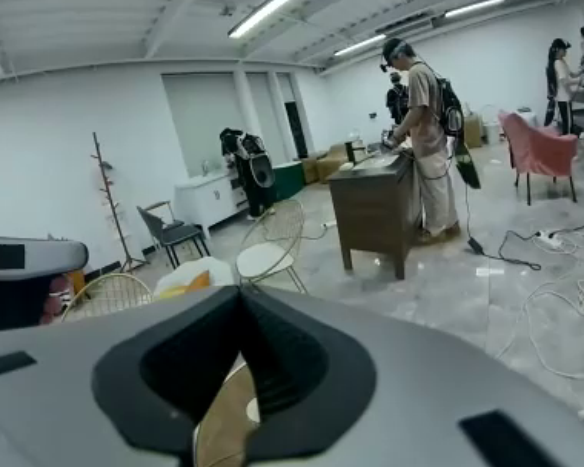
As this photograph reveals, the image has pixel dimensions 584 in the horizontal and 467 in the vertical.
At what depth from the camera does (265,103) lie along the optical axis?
4.338m

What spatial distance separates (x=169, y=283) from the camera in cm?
176.6

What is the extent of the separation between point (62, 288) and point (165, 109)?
137.64 inches

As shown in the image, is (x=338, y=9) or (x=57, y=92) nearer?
(x=57, y=92)

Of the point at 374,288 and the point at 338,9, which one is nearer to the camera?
the point at 374,288

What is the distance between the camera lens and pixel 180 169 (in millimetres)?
3011

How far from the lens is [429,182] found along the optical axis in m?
1.738

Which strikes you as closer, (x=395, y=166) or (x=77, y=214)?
(x=395, y=166)

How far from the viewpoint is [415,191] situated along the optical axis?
73.35 inches

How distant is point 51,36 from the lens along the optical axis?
1.002 m

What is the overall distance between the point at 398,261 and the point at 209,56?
12.700 feet

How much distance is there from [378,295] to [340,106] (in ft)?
15.591

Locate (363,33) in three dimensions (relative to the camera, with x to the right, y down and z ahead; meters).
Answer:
(1.637, -3.752, 3.506)

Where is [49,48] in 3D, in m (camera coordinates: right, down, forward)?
(-2.688, -1.945, 1.146)

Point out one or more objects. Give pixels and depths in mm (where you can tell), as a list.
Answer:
- dark wooden desk [378, 206]: 1510 mm
- table [222, 435]

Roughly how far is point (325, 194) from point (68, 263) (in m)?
3.861

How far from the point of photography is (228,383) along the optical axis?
70.8 centimetres

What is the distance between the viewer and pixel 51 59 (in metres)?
1.248
